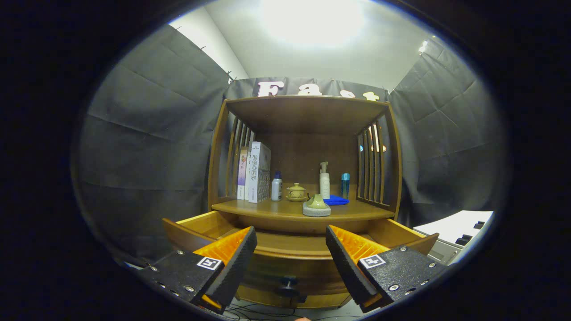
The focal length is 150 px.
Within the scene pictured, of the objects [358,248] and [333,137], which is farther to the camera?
[333,137]

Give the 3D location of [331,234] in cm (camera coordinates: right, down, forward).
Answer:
(4.2, 7.7, 12.6)

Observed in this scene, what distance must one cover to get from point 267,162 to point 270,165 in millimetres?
85

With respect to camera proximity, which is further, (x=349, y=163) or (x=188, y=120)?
(x=188, y=120)

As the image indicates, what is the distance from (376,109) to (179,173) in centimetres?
111.9

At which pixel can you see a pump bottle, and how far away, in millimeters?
(324, 181), 612 millimeters

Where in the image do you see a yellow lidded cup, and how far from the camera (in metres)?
(295, 192), 0.578 metres

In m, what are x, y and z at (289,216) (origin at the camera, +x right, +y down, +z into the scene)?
(0.000, 0.149, 0.359)

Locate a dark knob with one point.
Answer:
(289,284)

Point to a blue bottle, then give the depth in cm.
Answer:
[345, 184], 59.0 cm

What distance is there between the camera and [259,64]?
2097 mm

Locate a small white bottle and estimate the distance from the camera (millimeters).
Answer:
(276, 186), 574 millimeters

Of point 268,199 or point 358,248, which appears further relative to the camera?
point 268,199

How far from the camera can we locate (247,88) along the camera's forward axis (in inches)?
50.76

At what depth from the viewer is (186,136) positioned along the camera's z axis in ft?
2.756

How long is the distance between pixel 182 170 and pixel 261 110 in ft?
2.399

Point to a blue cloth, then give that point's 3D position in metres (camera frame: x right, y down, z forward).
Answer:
(336, 200), at (0.178, 0.150, 0.522)

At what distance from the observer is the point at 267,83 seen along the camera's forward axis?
4.311ft

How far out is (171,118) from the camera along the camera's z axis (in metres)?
0.692

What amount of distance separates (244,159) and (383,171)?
0.525 metres

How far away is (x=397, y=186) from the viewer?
0.325 meters

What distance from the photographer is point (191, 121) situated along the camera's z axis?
875mm

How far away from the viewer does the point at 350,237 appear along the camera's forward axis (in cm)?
10.8
